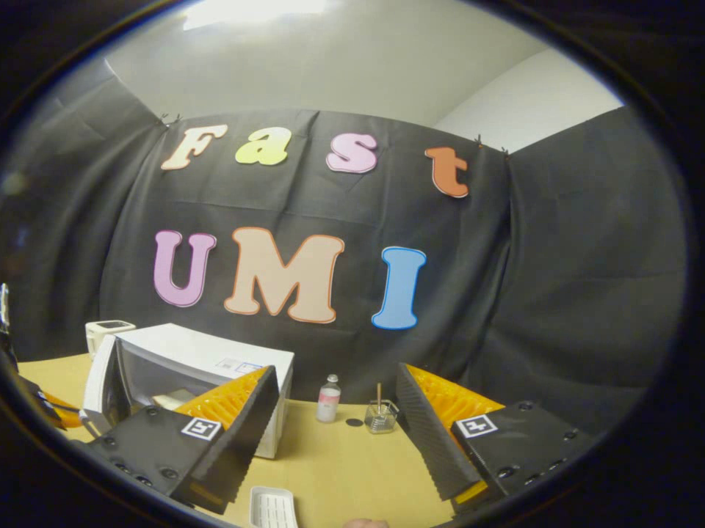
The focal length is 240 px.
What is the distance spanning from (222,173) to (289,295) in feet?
1.958

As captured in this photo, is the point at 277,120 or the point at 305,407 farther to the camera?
the point at 277,120

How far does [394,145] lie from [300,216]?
524 mm

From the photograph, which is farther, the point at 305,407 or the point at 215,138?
the point at 215,138

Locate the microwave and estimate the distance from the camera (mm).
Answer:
[219,356], 441 mm

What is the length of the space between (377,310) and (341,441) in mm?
491

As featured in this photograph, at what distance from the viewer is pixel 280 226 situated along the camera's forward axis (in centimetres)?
75.1

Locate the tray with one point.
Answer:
[272,507]

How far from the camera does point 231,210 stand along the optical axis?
73.3 centimetres

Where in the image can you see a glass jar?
[378,416]

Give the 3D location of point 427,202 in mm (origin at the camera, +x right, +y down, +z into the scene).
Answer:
(280, -259, 821)

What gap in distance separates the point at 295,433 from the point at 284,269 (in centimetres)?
58.3

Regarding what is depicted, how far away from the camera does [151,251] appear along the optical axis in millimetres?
654

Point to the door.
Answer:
(100, 376)

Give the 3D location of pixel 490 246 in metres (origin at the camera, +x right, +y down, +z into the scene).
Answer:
(0.540, -0.082, 0.805)

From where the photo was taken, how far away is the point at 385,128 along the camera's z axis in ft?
2.852

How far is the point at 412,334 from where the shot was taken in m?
0.762

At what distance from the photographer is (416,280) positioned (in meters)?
0.783

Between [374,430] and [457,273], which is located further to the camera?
[457,273]

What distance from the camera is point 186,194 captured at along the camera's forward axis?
70.9 cm

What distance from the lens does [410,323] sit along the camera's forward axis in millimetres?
764
